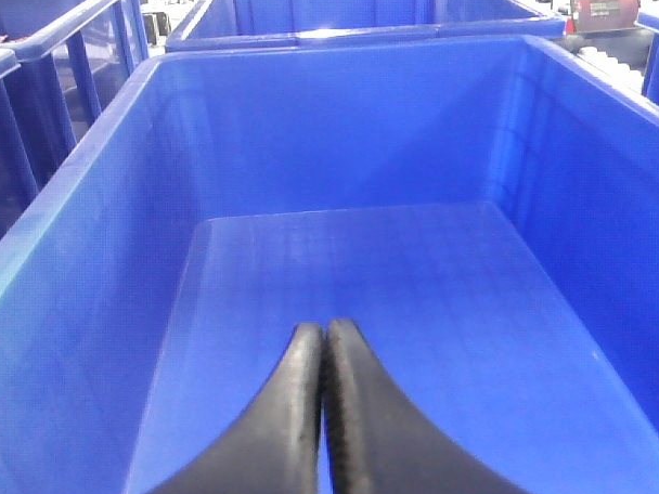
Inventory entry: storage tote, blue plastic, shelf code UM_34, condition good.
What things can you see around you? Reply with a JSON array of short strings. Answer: ["large blue plastic bin", "other blue bins behind and to the left", "dark gripper fingers", "red and dark object at the top right", "row of whitish objects at the top right"]
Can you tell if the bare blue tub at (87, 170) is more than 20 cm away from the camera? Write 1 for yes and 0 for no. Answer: 1
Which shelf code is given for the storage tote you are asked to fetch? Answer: UM_34
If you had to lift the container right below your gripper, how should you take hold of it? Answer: Grip it firmly by the rim of one of its walls and lift slowly so that it doesn't tip.
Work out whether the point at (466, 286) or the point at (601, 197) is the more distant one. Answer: point at (466, 286)
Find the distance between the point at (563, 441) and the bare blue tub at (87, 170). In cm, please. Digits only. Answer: 30.6
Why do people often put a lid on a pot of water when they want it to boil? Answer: The lid keeps heat and steam in, so the water boils sooner.
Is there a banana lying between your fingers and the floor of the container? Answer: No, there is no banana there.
